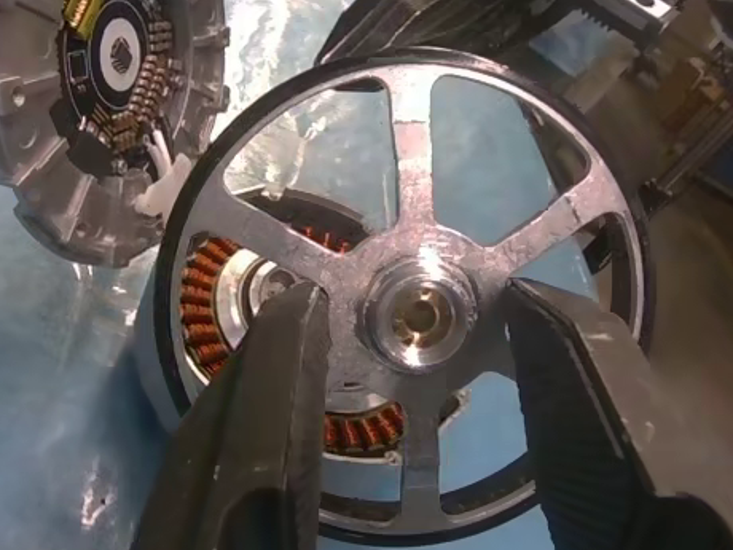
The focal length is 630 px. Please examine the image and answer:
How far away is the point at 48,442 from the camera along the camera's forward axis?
157 mm

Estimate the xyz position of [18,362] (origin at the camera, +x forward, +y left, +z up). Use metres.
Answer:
(0.167, 0.095, -0.024)

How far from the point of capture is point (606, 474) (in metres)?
0.064

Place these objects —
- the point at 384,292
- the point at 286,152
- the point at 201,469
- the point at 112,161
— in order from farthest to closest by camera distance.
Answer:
the point at 286,152
the point at 112,161
the point at 384,292
the point at 201,469

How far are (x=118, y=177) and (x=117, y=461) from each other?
7.5 cm

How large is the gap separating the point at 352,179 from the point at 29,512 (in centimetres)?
19.2

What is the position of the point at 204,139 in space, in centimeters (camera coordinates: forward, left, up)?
(16.6, 4.4, 3.7)

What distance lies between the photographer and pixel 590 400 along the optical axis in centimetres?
6.7

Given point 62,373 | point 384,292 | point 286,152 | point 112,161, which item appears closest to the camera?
point 384,292

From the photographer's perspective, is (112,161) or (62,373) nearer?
(112,161)

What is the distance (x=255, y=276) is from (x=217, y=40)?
0.065 m

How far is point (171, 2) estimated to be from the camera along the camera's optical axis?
14.4 centimetres

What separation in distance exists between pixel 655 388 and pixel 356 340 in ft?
0.149

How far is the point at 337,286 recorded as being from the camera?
9.9 cm

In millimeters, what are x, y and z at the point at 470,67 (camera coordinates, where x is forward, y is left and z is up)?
(99, -17, 33)

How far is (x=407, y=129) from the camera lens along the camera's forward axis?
0.097 m

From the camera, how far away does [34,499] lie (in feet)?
0.484

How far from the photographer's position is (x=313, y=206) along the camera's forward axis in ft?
0.613

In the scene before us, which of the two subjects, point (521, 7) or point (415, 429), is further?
point (521, 7)

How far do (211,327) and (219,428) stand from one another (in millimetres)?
88

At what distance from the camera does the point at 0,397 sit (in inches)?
6.24

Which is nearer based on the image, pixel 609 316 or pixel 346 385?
pixel 609 316

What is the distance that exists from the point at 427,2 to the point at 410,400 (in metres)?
0.110
